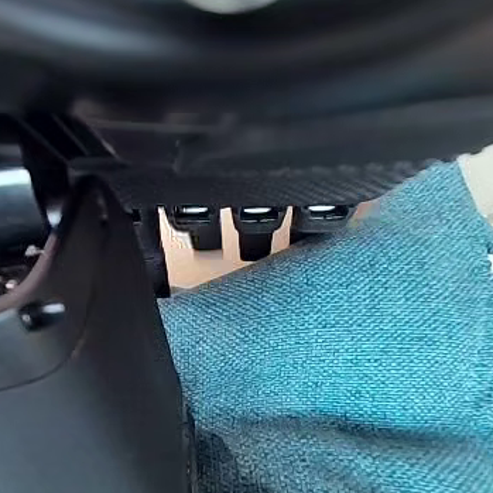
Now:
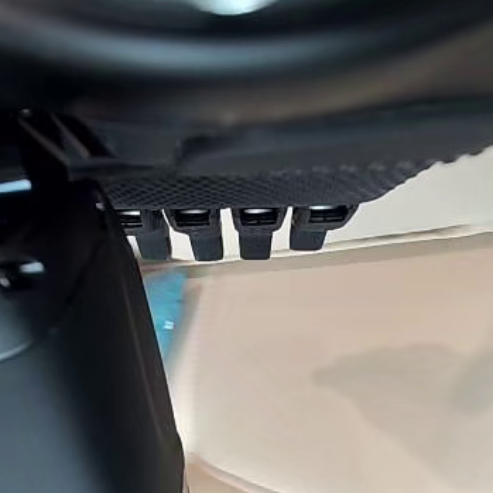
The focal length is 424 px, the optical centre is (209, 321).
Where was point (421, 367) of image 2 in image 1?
out of view
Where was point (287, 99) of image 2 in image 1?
on the gripper
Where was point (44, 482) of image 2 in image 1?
moved
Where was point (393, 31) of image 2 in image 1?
on the gripper
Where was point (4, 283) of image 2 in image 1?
on the gripper
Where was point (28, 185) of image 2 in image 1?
on the gripper
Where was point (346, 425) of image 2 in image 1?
out of view
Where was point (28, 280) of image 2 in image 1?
on the gripper
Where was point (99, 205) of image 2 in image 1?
on the gripper
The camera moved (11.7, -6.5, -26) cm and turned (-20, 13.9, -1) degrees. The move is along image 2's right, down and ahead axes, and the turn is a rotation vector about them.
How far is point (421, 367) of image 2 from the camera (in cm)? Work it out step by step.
Match in image 1: out of view, so can't triangulate
Estimated depth: about 26.6 cm
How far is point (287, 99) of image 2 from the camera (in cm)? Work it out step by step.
Match in image 1: it moves with the camera, so can't triangulate
Estimated depth: about 4.5 cm
